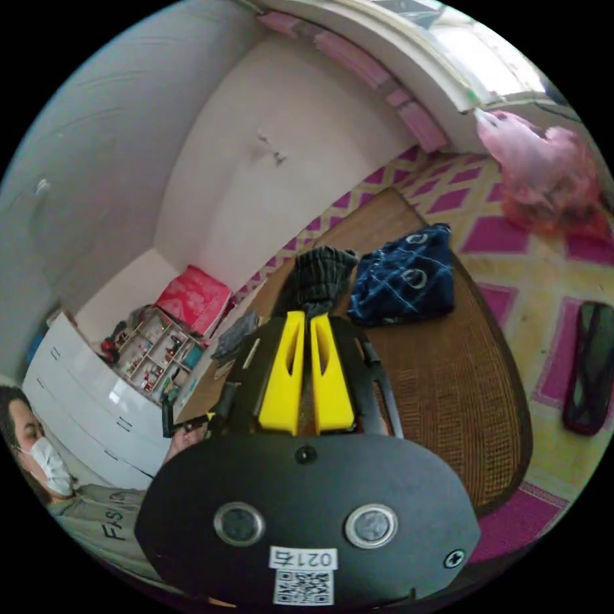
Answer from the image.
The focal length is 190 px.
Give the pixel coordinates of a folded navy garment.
(405,276)
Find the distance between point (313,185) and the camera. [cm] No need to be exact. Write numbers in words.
One hundred sixty-eight centimetres.
